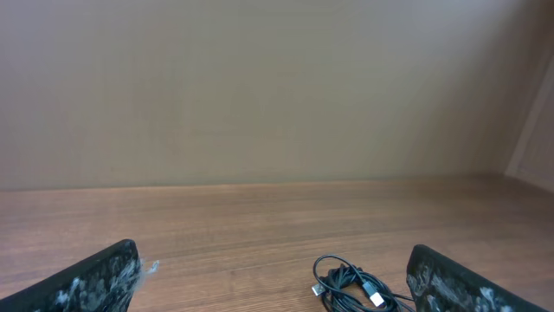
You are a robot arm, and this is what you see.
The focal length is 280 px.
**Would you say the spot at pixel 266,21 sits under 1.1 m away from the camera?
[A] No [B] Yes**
B

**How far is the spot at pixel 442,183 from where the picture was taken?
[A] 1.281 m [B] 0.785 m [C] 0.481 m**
B

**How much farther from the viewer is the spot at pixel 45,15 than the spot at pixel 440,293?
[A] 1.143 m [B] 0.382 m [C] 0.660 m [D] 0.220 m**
B

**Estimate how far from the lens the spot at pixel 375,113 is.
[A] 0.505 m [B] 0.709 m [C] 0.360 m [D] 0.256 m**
B

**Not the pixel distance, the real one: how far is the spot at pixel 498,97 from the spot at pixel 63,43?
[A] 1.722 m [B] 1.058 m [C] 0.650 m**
B

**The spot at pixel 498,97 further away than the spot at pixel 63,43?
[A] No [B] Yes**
B

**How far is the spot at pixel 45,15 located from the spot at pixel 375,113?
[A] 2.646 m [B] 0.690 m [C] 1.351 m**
B

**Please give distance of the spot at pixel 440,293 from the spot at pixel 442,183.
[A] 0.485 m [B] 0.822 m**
B

